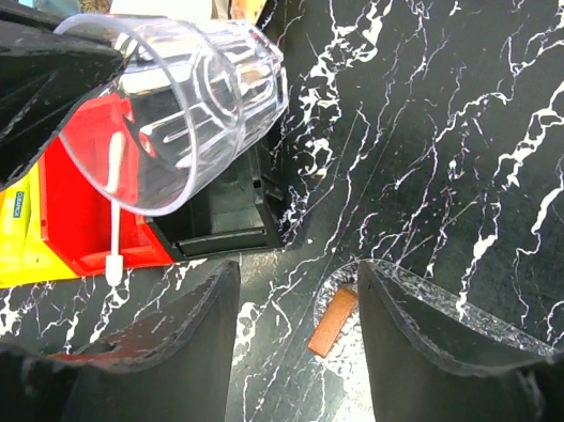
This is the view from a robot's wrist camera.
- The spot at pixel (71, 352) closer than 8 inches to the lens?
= no
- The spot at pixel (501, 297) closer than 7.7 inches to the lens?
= no
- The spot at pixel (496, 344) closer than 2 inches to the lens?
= no
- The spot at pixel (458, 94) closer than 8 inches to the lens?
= no
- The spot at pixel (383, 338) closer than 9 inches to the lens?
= yes
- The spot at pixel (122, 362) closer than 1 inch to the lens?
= no
